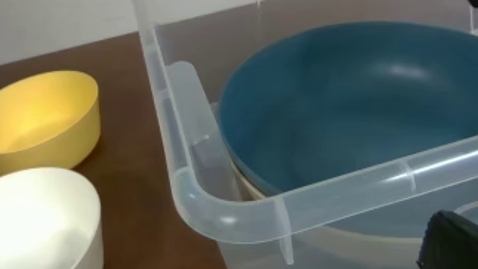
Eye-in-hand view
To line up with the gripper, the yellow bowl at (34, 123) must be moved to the right in this image.
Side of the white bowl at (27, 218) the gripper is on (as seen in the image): right
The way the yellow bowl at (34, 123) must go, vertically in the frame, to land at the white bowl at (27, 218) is down.
